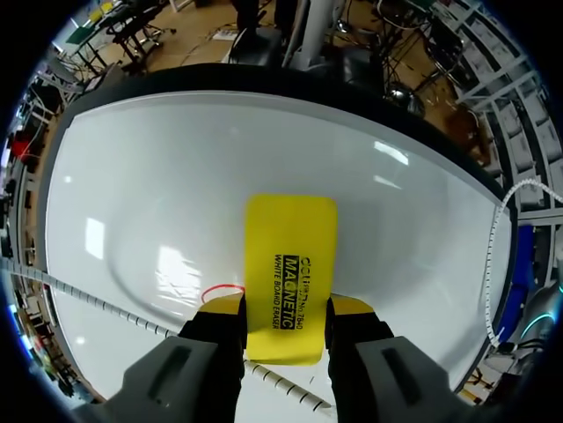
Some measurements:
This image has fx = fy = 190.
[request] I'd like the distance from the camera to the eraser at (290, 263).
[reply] 8.7 centimeters
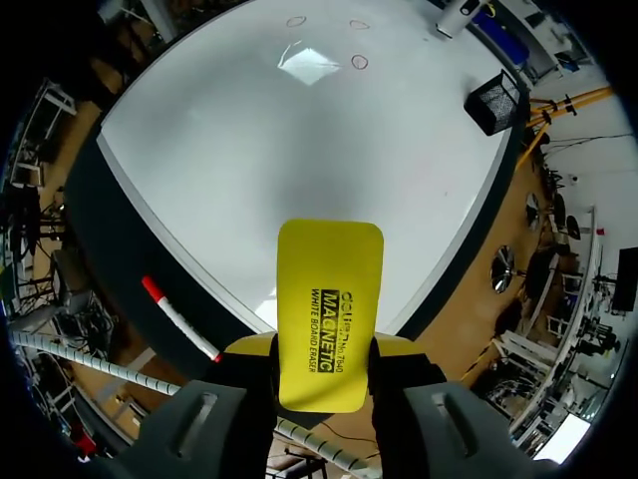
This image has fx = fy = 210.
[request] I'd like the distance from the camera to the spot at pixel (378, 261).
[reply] 8.8 centimeters
